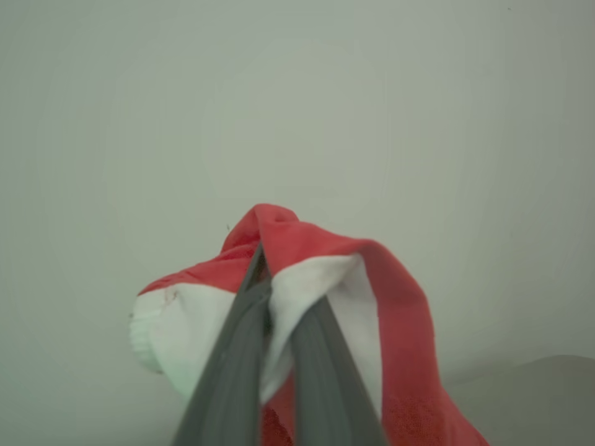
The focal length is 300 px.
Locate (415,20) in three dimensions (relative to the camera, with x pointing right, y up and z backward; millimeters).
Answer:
(197, 339, -522)

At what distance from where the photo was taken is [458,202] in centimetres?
58.1

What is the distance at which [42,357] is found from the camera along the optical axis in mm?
404

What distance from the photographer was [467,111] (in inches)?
22.34

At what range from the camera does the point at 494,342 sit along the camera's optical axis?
65.5 cm

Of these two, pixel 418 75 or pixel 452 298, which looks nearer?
pixel 418 75

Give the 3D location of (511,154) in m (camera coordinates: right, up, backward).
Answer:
(0.412, 0.132, -0.606)

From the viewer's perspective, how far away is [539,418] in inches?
17.51

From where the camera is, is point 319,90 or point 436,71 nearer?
point 319,90

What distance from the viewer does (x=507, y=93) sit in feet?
1.910

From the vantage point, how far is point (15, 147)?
1.241 ft

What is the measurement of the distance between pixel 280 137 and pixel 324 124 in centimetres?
7.5

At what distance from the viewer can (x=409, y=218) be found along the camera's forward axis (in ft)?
1.827

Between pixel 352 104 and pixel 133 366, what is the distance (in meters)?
0.551

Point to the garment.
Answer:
(325, 266)

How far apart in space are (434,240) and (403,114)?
0.234 metres

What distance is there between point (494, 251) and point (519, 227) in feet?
0.252

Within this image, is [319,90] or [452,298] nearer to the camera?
[319,90]
